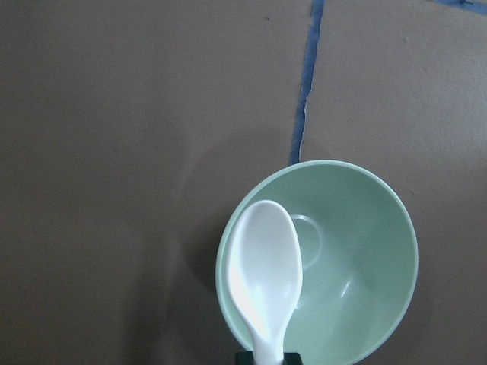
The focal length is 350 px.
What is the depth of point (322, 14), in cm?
27.9
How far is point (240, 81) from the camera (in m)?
0.269
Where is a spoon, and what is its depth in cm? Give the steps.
Pixel: (264, 266)
Edge pixels: (227, 282), (301, 282)
Size in the image = 301 - 227 = 74 px
Real size ≈ 3.4 cm
Distance from the camera = focal length × real size / size in the image = 350 × 3.4 / 74 = 16.1 cm
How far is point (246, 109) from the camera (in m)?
0.271
